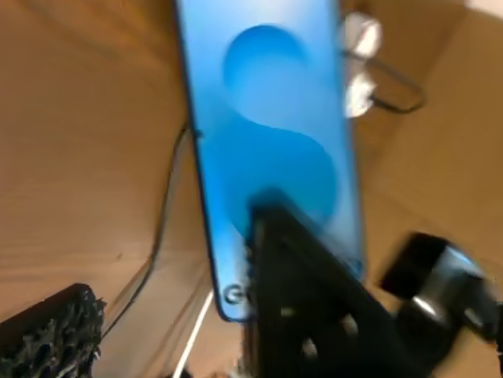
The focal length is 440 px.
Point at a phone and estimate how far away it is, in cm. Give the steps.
Location: (256, 7)
Endpoints: (194, 144), (349, 125)
Size in pixels = sqrt((349 - 194)^2 + (144 - 125)^2) = 156 px
Physical size ≈ 7.2 cm
Distance from the camera = focal length * physical size / size in pixels = 440 * 7.2 / 156 = 20.3 cm
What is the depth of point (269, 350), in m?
0.176
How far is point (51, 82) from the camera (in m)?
0.246
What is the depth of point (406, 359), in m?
0.188
